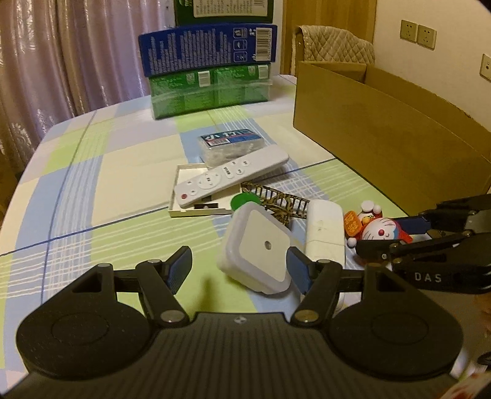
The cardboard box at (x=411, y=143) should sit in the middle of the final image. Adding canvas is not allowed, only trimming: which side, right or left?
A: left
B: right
A
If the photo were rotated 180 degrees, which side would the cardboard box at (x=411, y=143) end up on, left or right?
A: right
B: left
B
